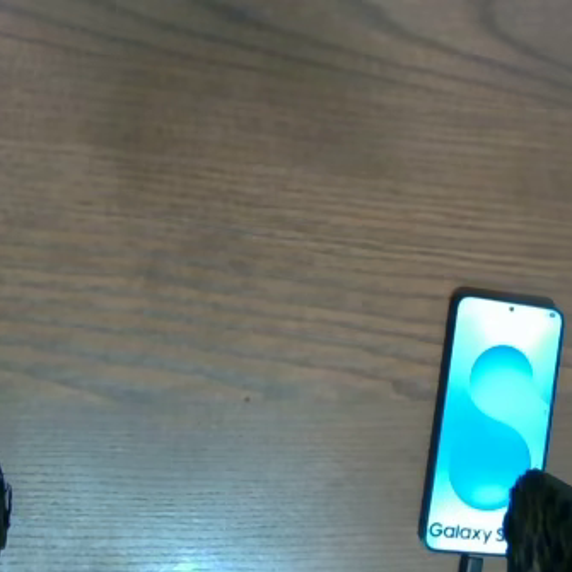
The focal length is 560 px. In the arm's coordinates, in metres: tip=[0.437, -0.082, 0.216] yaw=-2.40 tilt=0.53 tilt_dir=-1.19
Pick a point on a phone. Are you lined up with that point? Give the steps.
Phone: pixel (492, 419)
Spot straight below the gripper: (175, 380)
Gap right in the image ≈ 0.193 m
Gap up in the image ≈ -0.025 m
Image right, in the arm's axes = (cos(yaw), sin(yaw)) = (cos(-2.40), sin(-2.40)) = (-0.737, -0.675)
Image up, in the arm's axes = (-sin(yaw), cos(yaw)) = (0.675, -0.737)
Move = gap right * image right + gap up * image up = 0.193 * (-0.737, -0.675) + (-0.025) * (0.675, -0.737) = (-0.159, -0.112) m
New position = tip + move = (0.437, -0.082) + (-0.159, -0.112) = (0.278, -0.194) m
Length of the move = sqrt((-0.159)^2 + (-0.112)^2) = 0.194 m
Lined up (within 0.02 m)? 0.194 >= 0.02, so no
